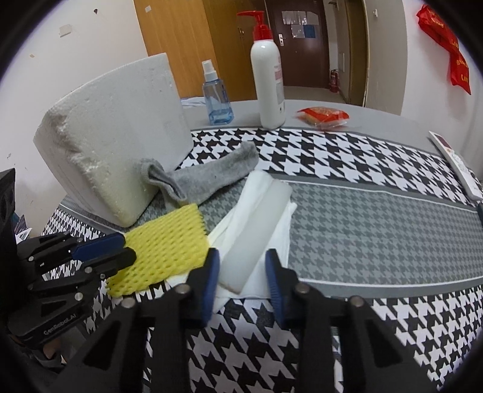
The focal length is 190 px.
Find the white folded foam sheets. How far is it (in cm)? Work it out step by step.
Pixel: (257, 230)
Edge pixels: (243, 228), (268, 243)
Size in the image = sqrt((268 - 243)**2 + (243 - 228)**2) = 29 px
Actual size ~ 2.3 cm
Depth = focal length * actual size / size in the image = 190 * 2.3 / 29 = 15.1 cm
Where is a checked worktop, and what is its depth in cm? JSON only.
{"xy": [362, 218], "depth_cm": 14.6}
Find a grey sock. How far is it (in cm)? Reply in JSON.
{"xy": [205, 178], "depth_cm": 19.2}
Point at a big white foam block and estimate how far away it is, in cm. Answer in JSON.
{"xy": [115, 145], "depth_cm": 14.5}
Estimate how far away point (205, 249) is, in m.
0.140
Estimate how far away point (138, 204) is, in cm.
19.1
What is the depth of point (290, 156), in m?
0.223
